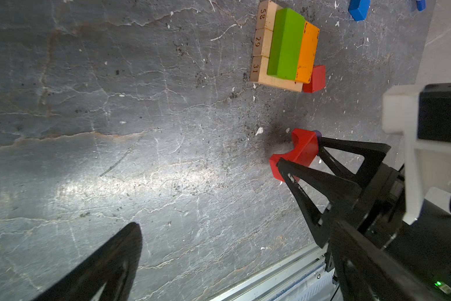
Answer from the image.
Is the sign of range_to(the green bar) minus range_to(the blue cube seen at (360, 3)) negative or positive?
Negative.
Seen from the wrist camera, if the gripper carried a box over to the blue cube seen at (360, 3), which way would the gripper move, left or right?
Right.
Would an arrow drawn from the gripper pointing toward the green bar aim to the left or right?
Right.
If this image were rotated 180 degrees, which side of the gripper would the red cube seen at (317, 84) be on, right or left?
Left.
If the robot collected items in top-down order as shown in the photo, which of the red cube seen at (317, 84) or the blue cube seen at (360, 3) would be collected earlier?
The blue cube.
From the camera, which is not to the left of the other, the blue cube seen at (360, 3) or the green bar?
The blue cube.
